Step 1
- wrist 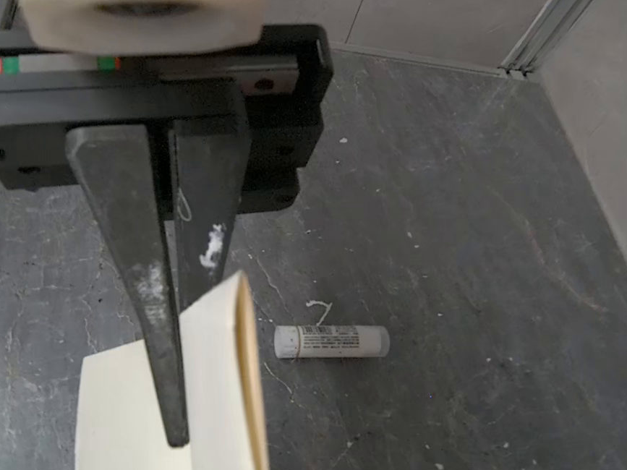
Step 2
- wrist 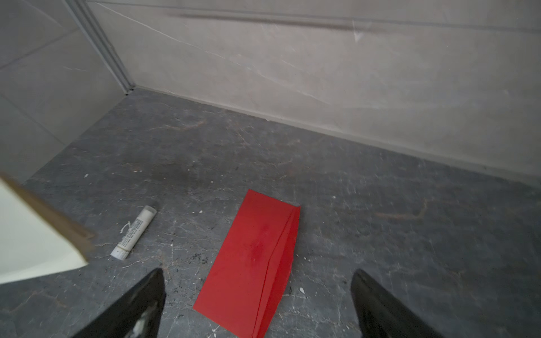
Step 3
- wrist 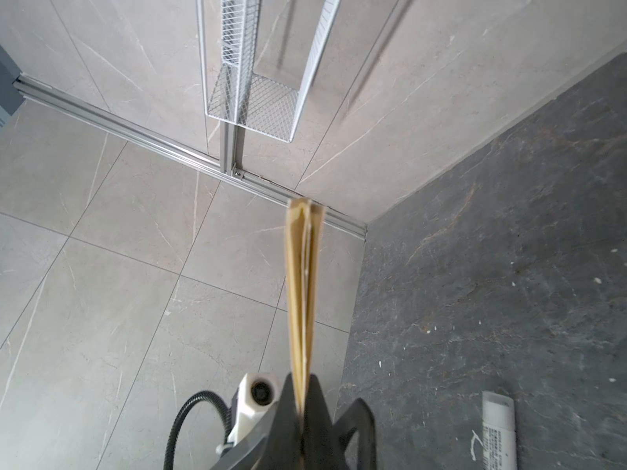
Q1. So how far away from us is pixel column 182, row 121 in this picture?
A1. 24.5 inches

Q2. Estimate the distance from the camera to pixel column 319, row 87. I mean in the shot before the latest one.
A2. 17.3 inches

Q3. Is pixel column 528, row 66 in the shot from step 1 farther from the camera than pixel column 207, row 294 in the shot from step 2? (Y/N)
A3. Y

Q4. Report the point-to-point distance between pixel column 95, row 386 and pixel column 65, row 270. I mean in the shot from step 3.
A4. 9.7 inches

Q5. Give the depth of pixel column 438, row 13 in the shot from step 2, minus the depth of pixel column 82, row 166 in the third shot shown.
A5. -14.1 inches

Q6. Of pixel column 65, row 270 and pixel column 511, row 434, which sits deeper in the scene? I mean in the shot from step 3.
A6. pixel column 65, row 270

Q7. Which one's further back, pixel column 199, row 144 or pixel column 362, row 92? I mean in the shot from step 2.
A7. pixel column 199, row 144

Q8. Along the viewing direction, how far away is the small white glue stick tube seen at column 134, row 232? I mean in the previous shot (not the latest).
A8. 14.3 inches

